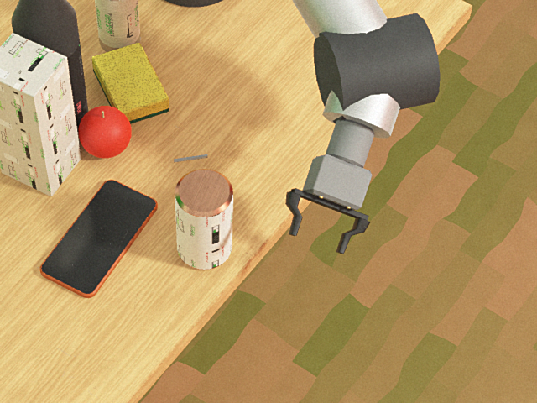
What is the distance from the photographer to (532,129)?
2627 millimetres

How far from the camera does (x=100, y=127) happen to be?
5.187 ft

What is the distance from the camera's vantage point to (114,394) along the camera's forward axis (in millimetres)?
1444

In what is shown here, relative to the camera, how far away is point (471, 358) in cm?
232.7

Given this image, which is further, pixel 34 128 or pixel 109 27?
pixel 109 27

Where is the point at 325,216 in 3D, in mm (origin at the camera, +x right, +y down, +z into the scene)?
(111, 28, 2488)

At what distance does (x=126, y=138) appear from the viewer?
5.243 feet

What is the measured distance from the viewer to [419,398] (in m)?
2.278

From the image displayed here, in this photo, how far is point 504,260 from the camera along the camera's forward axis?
2.447m

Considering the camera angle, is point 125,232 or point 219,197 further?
point 125,232

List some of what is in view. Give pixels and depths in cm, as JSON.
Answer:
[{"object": "can", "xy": [204, 218], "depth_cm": 144.5}, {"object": "phone", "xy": [98, 238], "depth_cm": 154.9}]

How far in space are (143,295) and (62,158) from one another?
20.1cm

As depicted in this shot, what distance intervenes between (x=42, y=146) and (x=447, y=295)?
1102 mm

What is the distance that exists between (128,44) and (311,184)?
407mm

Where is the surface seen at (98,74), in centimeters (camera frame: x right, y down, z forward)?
(-22.1, -16.5, 167.6)

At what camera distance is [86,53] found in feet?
5.654

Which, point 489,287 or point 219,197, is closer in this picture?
point 219,197

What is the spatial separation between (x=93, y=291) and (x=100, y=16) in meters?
0.383
